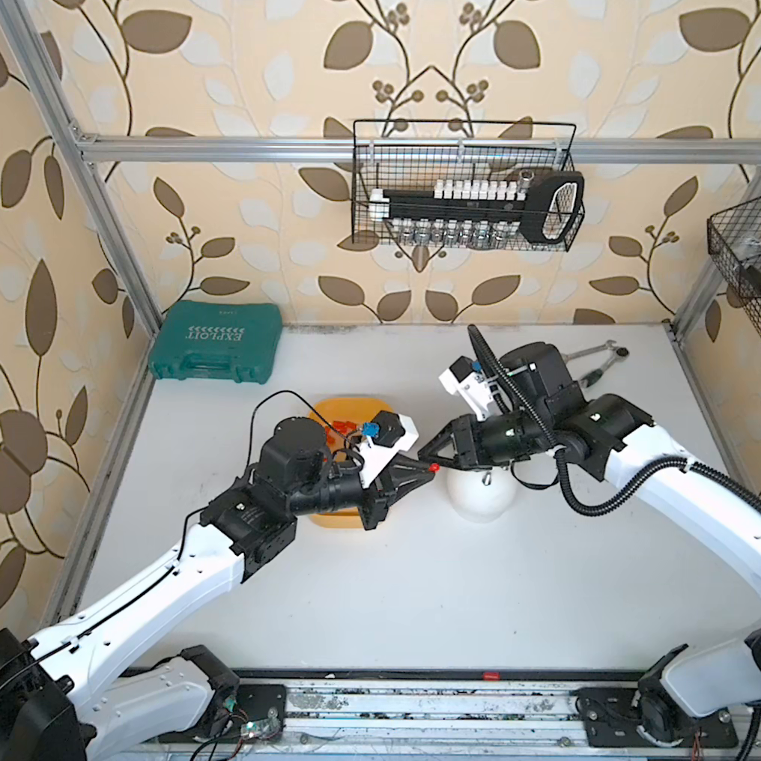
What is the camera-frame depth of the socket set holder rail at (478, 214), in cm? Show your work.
Opposite edges: (475, 179), (482, 249)
Physical span: about 11.4 cm
Apparent span = sqrt((482 - 475)^2 + (249 - 179)^2) = 70 px
Focal length: about 550 px
Distance = focal length * physical span / apparent span = 550 * 11.4 / 70 = 89.6 cm
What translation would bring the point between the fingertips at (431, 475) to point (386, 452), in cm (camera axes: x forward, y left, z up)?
-8.9, 5.8, 4.0
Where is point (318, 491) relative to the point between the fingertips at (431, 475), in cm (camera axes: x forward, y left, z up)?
-8.3, 13.4, -0.5
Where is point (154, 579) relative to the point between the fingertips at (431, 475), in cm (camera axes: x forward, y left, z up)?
-21.5, 26.5, -5.6
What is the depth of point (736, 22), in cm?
80.5
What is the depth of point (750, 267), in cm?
79.0
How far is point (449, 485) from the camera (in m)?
0.916
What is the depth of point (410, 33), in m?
0.818
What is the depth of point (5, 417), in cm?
79.0
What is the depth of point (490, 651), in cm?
86.5
